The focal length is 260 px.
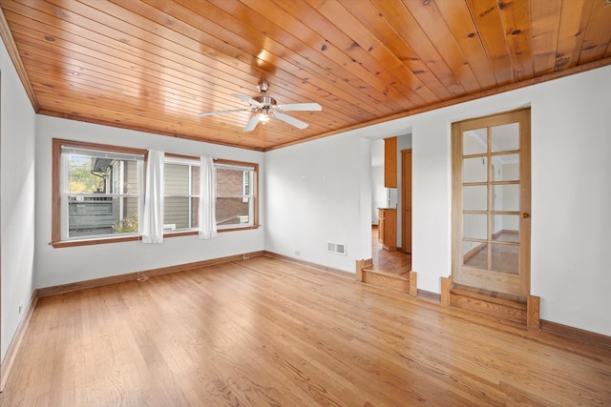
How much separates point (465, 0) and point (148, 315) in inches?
153

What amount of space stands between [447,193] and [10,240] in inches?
169

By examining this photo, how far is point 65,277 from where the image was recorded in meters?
3.57

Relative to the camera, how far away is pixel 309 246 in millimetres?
4852

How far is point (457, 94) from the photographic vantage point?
2924mm

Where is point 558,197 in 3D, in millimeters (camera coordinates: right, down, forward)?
(2372, -54, 2410)

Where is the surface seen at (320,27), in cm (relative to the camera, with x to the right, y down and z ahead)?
(10, -121, 176)

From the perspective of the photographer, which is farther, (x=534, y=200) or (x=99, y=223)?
(x=99, y=223)

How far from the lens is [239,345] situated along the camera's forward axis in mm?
2264

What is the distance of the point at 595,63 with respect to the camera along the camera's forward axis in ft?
7.27

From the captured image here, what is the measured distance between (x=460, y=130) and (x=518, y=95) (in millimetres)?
644

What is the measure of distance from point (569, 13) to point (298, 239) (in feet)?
14.3

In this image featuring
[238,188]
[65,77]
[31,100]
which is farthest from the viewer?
[238,188]

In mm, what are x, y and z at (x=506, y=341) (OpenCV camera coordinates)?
(1798, 1238, 2295)

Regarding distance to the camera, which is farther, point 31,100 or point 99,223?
point 99,223

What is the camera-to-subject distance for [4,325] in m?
1.94

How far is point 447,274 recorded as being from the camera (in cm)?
310

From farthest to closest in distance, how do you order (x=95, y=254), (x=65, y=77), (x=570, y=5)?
(x=95, y=254) → (x=65, y=77) → (x=570, y=5)

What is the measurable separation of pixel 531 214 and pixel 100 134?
5619 millimetres

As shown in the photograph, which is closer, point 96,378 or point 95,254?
point 96,378

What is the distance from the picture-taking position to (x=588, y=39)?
191 centimetres

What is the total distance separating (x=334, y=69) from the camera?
2.32m

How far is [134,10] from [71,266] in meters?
3.66
